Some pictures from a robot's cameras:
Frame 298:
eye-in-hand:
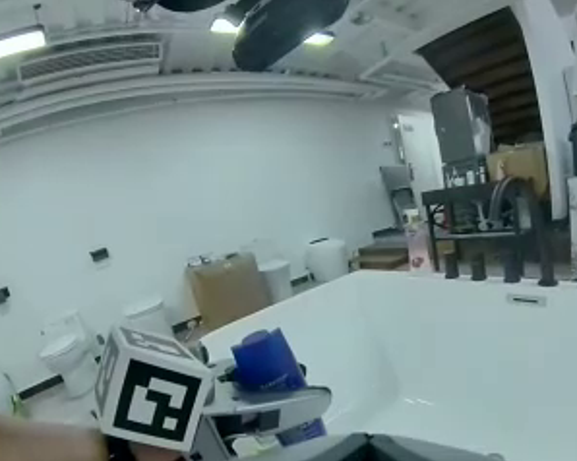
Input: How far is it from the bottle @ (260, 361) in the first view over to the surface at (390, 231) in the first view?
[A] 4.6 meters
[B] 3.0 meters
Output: [A] 4.6 meters
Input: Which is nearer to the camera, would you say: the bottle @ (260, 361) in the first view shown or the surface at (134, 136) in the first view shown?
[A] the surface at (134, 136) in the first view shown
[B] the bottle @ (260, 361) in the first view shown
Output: [B] the bottle @ (260, 361) in the first view shown
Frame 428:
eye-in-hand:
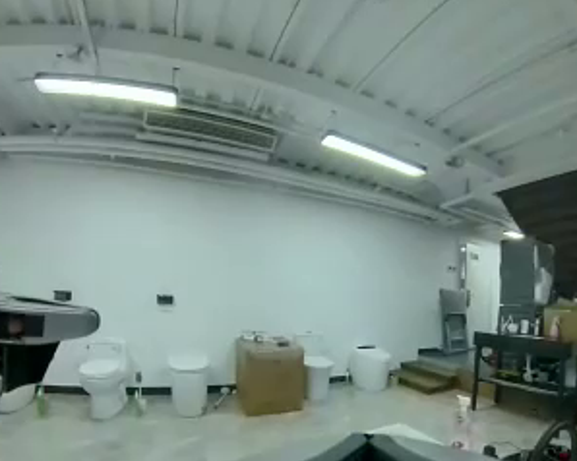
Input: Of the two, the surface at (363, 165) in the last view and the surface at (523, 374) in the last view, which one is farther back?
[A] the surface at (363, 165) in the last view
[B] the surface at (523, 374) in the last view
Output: [A] the surface at (363, 165) in the last view
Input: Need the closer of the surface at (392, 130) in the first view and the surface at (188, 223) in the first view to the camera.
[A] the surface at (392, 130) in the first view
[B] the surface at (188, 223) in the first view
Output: [B] the surface at (188, 223) in the first view
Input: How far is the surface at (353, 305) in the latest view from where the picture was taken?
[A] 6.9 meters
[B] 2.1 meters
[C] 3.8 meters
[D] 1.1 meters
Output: [C] 3.8 meters
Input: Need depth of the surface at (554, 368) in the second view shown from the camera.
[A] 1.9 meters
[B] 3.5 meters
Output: [A] 1.9 meters
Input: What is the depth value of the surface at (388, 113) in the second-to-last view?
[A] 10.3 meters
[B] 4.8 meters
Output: [B] 4.8 meters
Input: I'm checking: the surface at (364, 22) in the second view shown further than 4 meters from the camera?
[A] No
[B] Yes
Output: [A] No
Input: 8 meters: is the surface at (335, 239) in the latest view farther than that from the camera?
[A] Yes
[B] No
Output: [B] No
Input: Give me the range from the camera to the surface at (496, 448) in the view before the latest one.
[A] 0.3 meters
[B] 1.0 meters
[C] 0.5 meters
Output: [C] 0.5 meters
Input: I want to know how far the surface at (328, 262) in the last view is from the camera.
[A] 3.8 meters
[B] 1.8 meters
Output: [A] 3.8 meters
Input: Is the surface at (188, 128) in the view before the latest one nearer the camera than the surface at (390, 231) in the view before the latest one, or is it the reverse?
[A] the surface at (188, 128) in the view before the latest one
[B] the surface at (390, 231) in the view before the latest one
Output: [A] the surface at (188, 128) in the view before the latest one
